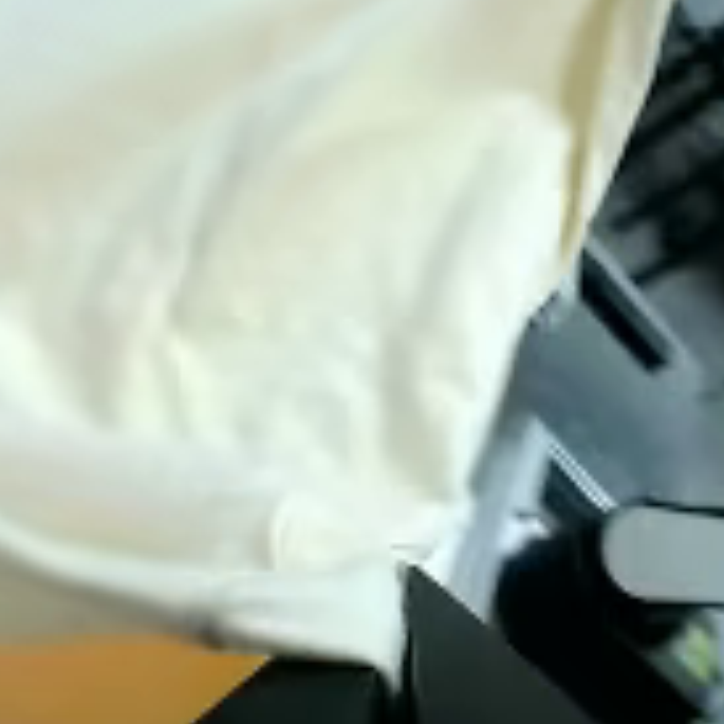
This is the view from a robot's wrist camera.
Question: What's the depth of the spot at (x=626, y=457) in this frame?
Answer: It's 1.06 m away.

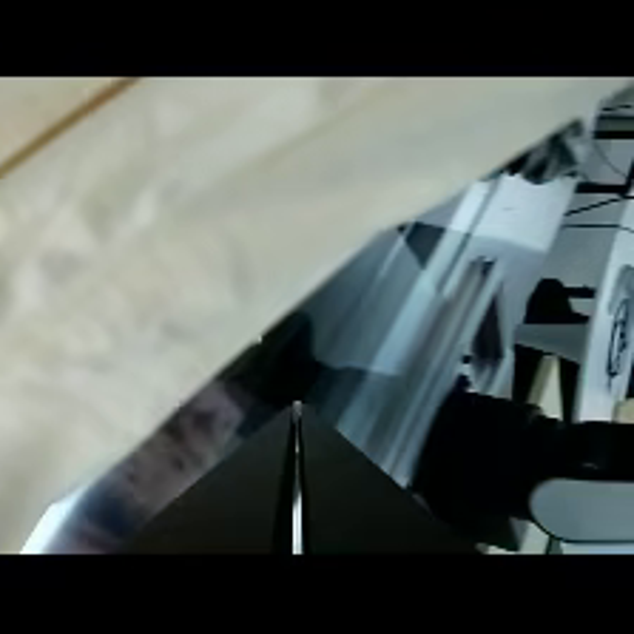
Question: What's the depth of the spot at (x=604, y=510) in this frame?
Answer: It's 0.50 m away.

